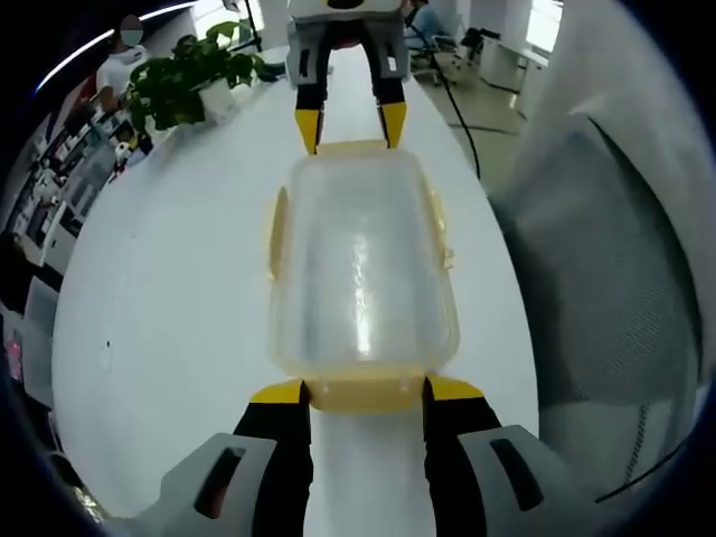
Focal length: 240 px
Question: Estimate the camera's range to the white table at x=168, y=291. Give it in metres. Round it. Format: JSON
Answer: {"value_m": 0.23}

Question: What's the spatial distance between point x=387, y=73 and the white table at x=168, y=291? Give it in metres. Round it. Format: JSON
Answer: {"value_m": 0.35}

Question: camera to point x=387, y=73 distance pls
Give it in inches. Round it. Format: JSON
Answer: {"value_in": 6}

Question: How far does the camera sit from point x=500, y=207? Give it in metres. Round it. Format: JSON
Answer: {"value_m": 0.27}

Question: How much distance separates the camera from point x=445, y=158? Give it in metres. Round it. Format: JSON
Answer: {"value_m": 0.31}

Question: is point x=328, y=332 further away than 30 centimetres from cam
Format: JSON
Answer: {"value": false}

